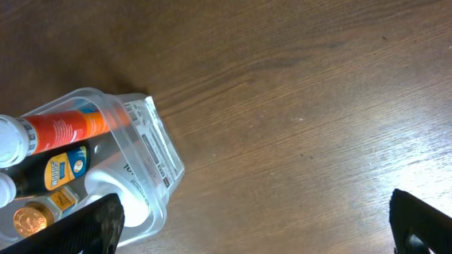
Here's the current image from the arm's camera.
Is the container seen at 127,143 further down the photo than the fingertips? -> no
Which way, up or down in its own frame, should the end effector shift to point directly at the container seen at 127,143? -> down
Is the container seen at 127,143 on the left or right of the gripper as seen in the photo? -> left
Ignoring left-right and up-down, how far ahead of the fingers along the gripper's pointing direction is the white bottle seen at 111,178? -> around 9.5 cm
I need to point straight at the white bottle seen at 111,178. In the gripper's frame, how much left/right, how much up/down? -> left: 11.0 cm / down: 6.4 cm
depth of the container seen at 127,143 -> around 20.8 cm
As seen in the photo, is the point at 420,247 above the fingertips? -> no
